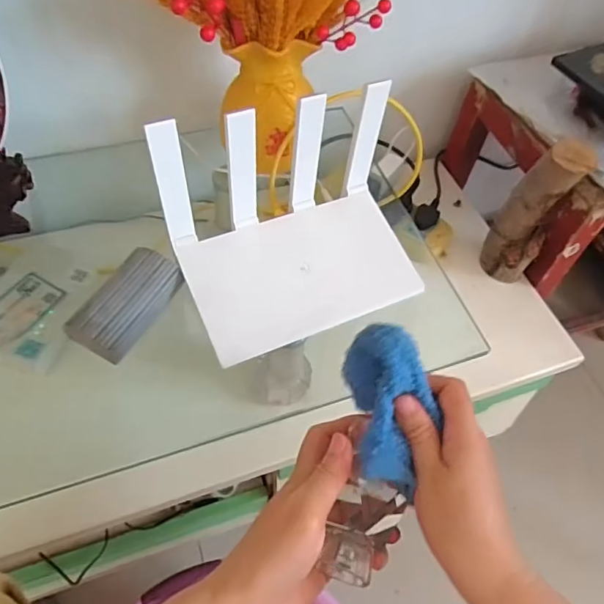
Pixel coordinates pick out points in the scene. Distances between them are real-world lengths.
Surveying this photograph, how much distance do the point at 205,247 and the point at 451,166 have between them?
502 millimetres

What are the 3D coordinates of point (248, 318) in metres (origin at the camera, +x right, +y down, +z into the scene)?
(-0.052, 0.016, 0.501)

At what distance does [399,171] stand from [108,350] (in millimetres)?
492

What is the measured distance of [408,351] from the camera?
0.348 metres

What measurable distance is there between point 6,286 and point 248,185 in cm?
33.4

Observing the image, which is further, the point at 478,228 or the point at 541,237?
the point at 478,228

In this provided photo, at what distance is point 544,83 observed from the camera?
0.704 metres

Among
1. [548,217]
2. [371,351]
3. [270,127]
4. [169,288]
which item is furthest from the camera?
[548,217]

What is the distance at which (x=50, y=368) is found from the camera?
1.960 ft

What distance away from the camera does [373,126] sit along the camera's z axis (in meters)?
0.508

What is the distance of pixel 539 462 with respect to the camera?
3.023ft

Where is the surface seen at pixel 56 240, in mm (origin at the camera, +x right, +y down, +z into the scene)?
(-293, -73, 621)

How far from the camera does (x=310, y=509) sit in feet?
1.041

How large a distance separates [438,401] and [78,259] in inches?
18.79

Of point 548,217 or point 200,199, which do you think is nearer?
point 548,217

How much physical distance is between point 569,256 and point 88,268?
2.013 feet

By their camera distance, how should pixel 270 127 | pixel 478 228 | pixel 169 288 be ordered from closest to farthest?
pixel 169 288 → pixel 270 127 → pixel 478 228

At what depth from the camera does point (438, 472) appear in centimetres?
32.4

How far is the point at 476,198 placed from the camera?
3.386 feet

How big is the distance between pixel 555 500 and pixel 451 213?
0.535 meters

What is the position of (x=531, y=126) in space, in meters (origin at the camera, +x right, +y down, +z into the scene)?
(0.284, -0.217, 0.645)

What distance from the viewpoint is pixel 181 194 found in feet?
1.563

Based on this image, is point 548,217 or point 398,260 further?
point 548,217
